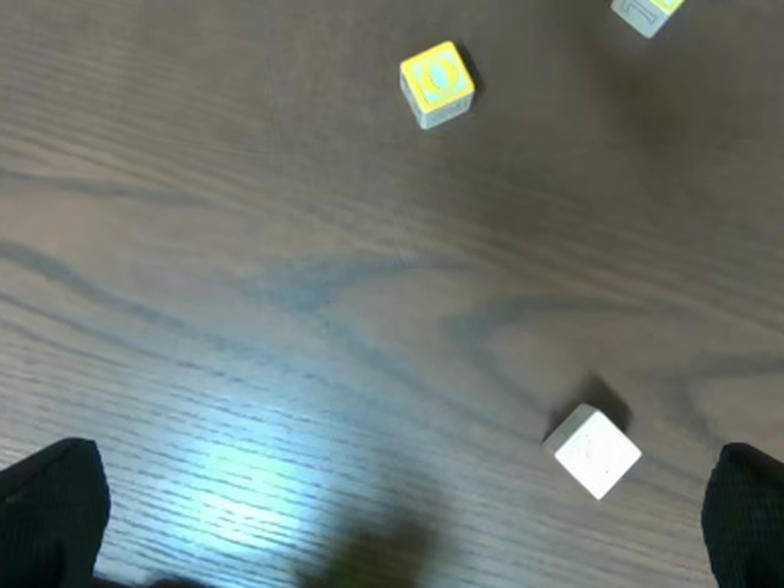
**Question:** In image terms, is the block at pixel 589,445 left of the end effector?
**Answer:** No

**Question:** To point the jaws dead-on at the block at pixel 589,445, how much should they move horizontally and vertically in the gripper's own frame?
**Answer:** 9.0 centimetres to the right, 15.0 centimetres down

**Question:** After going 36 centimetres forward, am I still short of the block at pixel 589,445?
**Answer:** No

